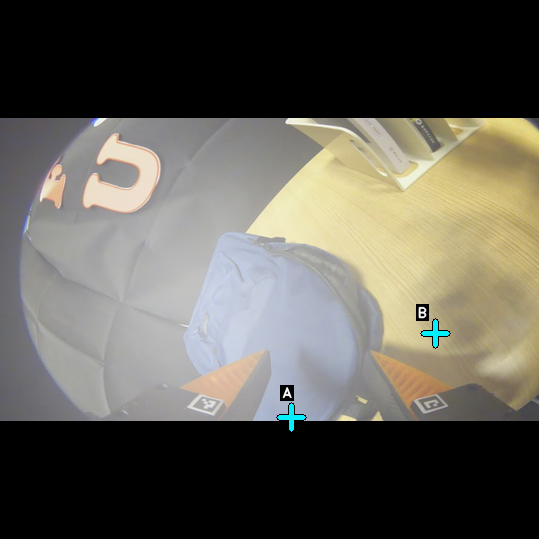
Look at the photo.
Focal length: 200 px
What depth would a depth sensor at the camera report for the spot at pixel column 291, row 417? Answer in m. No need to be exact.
0.14 metres
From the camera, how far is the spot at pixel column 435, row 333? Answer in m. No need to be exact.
0.12 metres
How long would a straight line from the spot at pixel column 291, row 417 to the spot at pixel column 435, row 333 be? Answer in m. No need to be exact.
0.17 metres
